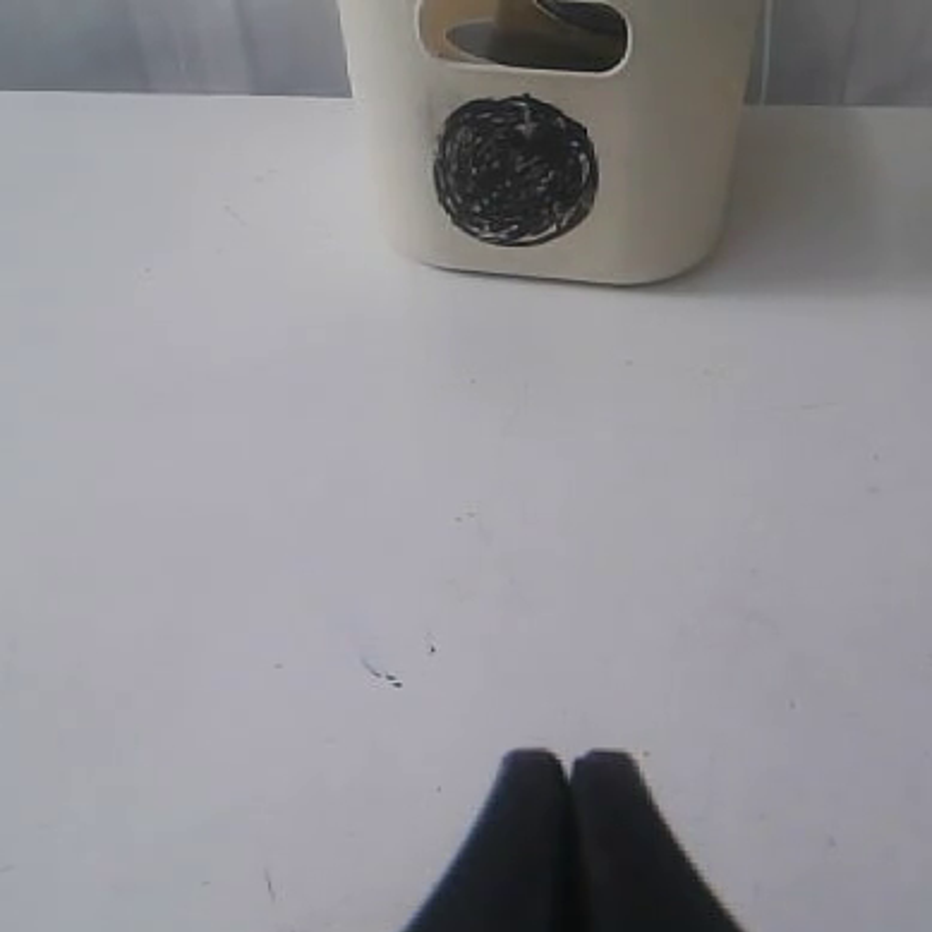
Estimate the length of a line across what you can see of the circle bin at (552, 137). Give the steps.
Physical size ≈ 14.7 cm
Edge pixels: (370, 141), (734, 141)
Apparent size = 734 − 370 = 364 px
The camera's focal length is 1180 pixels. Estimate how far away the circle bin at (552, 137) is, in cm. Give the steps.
Distance = focal length × physical size / apparent size = 1180 × 14.7 / 364 = 47.7 cm
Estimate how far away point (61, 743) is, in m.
0.31
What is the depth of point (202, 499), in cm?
39.0
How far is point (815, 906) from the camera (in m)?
0.27
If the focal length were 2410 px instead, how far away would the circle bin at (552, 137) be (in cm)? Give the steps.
Distance = focal length × physical size / apparent size = 2410 × 14.7 / 364 = 97.3 cm
